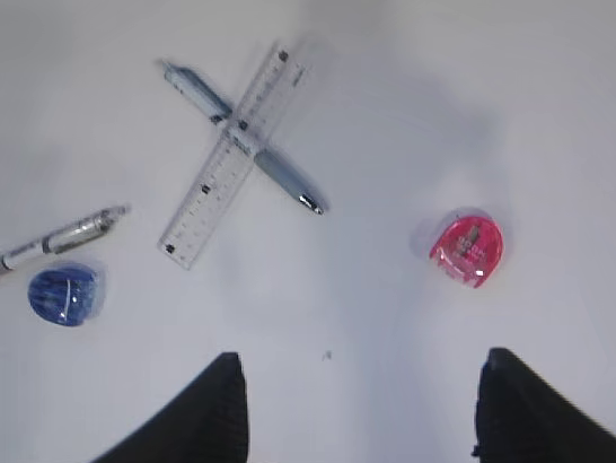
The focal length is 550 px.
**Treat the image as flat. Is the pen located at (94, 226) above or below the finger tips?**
above

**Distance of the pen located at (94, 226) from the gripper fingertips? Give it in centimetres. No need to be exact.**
31

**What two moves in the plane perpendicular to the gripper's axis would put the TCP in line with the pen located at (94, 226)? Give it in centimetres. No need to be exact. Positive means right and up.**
(-17, -7)

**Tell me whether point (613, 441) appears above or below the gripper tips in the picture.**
below

